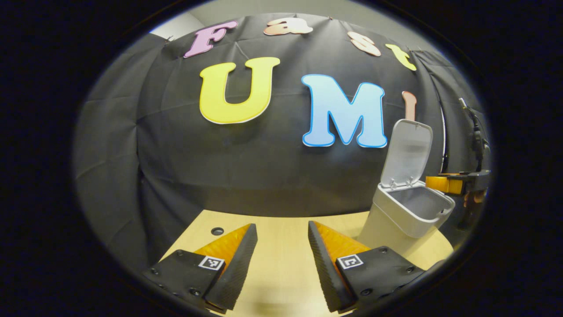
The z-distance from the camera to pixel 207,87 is 16.8 in.
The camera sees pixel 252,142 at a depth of 19.7 in.
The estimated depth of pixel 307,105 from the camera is 18.4 in.
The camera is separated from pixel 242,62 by 16.2 in.
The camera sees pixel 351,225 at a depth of 19.6 in.
